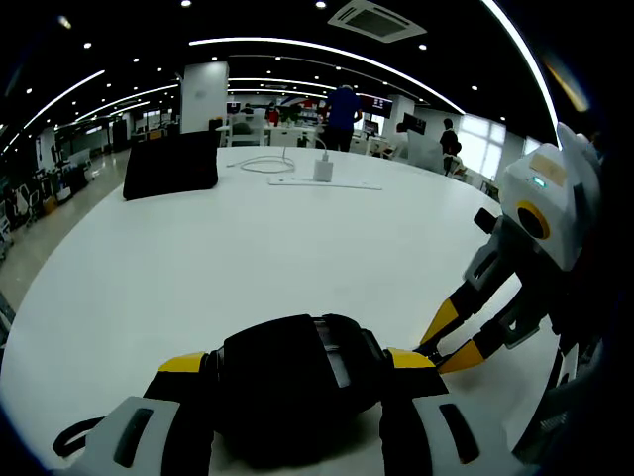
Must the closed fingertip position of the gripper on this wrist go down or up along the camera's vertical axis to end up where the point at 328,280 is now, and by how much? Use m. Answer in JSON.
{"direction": "up", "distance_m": 0.028}

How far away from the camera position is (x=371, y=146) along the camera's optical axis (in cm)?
317.7

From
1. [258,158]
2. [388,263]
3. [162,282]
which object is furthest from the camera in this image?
[258,158]

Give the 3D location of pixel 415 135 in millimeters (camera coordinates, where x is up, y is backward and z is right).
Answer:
(889, -1291, 836)

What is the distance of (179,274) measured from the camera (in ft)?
0.644

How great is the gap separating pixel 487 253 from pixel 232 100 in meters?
6.731

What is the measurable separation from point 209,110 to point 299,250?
581.0cm

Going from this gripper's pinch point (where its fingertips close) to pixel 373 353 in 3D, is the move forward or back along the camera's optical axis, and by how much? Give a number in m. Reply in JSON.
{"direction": "back", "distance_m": 0.034}

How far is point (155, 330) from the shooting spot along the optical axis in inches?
5.41

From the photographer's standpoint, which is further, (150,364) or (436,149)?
(436,149)

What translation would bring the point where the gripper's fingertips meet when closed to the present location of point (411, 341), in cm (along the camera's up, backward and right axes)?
(-2.4, -4.7, 9.2)

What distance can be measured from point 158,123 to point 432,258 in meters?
6.555

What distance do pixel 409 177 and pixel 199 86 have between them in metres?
5.726

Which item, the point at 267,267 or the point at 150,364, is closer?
the point at 150,364

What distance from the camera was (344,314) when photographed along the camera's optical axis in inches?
7.25

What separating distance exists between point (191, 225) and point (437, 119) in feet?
23.073

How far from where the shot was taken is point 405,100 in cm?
467.5

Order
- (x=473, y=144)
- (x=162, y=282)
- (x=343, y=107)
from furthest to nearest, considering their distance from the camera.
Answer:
(x=473, y=144) → (x=343, y=107) → (x=162, y=282)

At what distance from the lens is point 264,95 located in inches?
193.50

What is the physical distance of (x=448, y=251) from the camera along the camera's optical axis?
305mm

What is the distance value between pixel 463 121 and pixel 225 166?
6531mm

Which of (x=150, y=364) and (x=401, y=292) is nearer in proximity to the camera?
(x=150, y=364)

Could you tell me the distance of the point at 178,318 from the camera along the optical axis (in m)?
0.153

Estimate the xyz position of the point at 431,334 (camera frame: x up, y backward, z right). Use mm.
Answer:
(-70, -145, 105)

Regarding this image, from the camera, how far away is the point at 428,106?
4580 millimetres

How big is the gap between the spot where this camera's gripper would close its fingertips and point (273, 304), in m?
0.077

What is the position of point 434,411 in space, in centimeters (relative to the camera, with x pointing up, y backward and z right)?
(-5.6, -4.7, 4.4)
